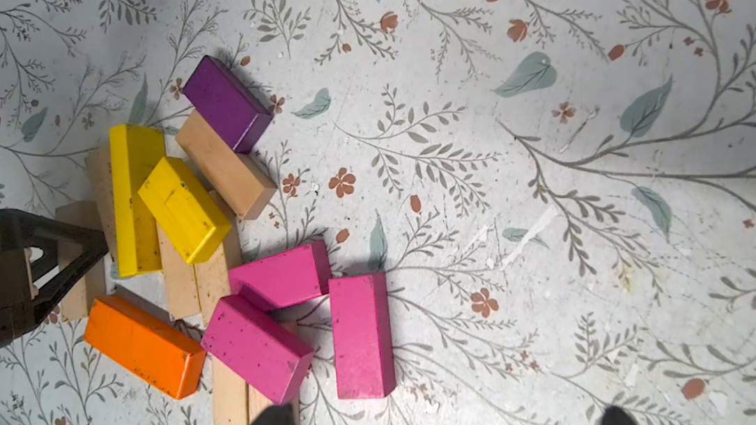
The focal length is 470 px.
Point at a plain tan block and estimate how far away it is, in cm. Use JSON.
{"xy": [242, 182], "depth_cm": 28.7}
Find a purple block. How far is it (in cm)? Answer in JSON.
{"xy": [238, 118], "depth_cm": 29.1}
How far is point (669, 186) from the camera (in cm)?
22.5
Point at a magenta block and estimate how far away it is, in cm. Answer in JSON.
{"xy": [247, 341], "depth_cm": 25.7}
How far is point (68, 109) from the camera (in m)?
0.359
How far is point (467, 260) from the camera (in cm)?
25.2
